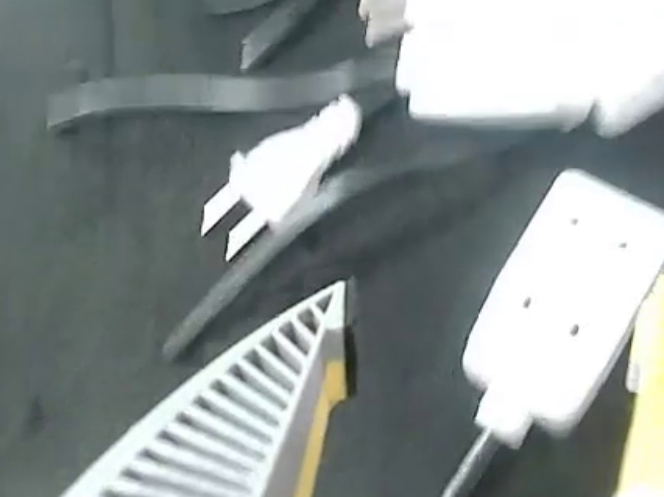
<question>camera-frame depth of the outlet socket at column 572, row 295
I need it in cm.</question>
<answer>About 16.2 centimetres</answer>
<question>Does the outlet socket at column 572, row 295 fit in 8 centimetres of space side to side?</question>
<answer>Yes</answer>
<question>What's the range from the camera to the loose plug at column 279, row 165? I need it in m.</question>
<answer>About 0.206 metres</answer>
